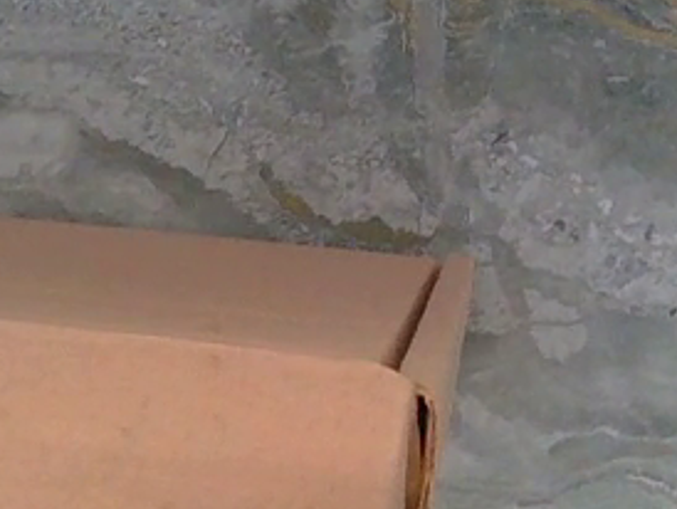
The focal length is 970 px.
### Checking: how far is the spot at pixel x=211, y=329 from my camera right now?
Roughly 4.2 inches from the viewpoint.

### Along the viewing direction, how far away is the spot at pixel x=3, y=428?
It's roughly 3.7 inches from the lens.

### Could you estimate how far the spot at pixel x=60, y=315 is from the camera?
Depth: 4.3 inches.

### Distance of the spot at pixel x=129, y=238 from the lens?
About 7.8 inches from the camera.

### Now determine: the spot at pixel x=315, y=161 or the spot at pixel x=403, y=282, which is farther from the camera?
The spot at pixel x=315, y=161 sits farther back.

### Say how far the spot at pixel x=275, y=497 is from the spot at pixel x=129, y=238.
~4.6 inches

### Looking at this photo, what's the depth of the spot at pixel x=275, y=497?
Looks like 3.5 inches.

